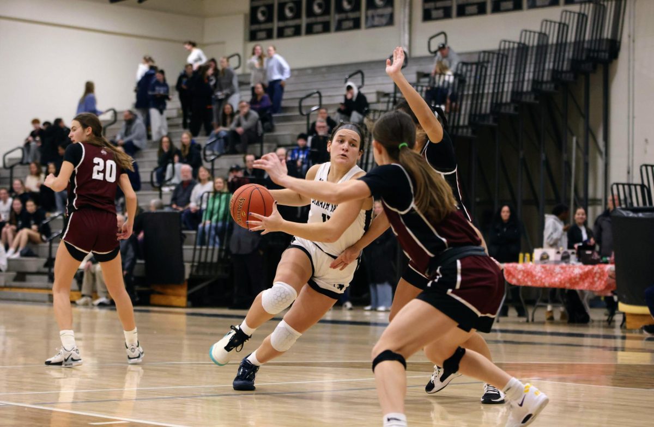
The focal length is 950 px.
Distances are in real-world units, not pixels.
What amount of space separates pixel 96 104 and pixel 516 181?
376 inches

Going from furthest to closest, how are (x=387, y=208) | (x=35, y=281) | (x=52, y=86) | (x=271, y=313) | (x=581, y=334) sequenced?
1. (x=52, y=86)
2. (x=35, y=281)
3. (x=581, y=334)
4. (x=271, y=313)
5. (x=387, y=208)

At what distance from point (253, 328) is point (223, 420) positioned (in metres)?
1.22

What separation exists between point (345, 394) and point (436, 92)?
438 inches

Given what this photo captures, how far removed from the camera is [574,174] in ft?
60.4

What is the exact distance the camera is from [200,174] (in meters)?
16.2

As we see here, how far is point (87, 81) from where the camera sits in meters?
21.0

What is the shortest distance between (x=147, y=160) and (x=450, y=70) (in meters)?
7.13

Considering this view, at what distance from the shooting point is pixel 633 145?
58.1ft

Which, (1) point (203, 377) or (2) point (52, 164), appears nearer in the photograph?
(1) point (203, 377)

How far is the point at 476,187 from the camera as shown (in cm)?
2009

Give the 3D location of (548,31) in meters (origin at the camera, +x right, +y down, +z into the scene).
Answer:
(4.47, -3.67, 19.06)

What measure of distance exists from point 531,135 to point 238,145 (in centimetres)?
594

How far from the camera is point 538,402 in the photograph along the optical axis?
409 centimetres

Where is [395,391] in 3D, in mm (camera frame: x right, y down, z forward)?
(261, 680, 3613)

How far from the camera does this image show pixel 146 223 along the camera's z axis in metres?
15.8

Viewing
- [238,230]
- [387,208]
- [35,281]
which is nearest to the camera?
[387,208]

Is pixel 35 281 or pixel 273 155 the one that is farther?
pixel 35 281

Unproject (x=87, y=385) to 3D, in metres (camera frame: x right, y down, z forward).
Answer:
(-1.41, 1.01, 5.55)

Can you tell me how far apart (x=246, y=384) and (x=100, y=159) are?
2291mm

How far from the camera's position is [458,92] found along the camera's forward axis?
1625cm

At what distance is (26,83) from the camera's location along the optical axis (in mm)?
23422

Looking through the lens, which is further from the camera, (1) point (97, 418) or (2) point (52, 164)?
(2) point (52, 164)
